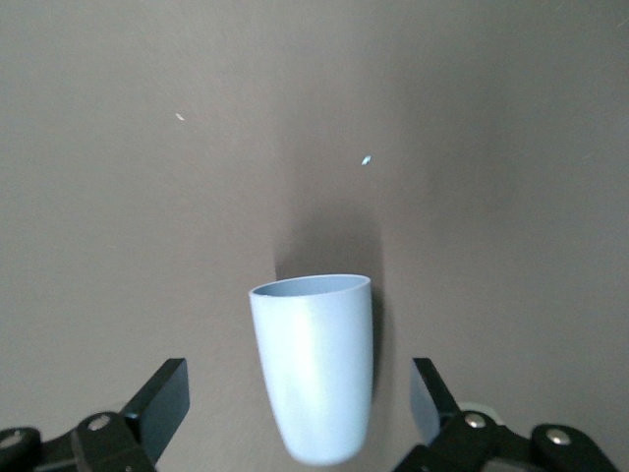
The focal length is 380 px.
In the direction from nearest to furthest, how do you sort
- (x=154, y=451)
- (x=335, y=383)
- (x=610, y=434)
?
(x=154, y=451), (x=335, y=383), (x=610, y=434)

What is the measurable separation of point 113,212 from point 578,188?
355 mm

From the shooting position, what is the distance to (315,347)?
0.720 ft

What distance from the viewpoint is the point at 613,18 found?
0.286 metres

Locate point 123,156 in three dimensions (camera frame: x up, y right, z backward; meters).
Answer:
(0.064, -0.154, -0.299)

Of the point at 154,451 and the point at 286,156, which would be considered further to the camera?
the point at 286,156

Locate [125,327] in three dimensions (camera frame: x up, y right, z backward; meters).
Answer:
(-0.070, -0.148, -0.292)

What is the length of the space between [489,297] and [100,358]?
29.9 cm

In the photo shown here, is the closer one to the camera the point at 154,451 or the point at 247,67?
the point at 154,451

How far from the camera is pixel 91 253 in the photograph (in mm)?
297

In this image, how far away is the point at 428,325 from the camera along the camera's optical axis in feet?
0.919

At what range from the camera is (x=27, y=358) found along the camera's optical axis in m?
0.294

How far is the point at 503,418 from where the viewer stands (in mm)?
273

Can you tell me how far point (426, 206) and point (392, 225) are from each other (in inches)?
1.13

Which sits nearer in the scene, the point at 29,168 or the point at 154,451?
the point at 154,451

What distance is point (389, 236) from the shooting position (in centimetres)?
28.5

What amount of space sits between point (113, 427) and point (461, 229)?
249 mm

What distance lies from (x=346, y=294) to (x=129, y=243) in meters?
0.181

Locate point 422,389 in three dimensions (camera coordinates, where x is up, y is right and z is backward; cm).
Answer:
(-5.2, 3.6, -13.0)

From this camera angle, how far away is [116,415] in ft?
0.363

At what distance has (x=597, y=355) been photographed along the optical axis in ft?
0.895

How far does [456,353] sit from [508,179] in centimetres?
13.5

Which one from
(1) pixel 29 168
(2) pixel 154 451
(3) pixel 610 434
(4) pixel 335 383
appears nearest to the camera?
(2) pixel 154 451
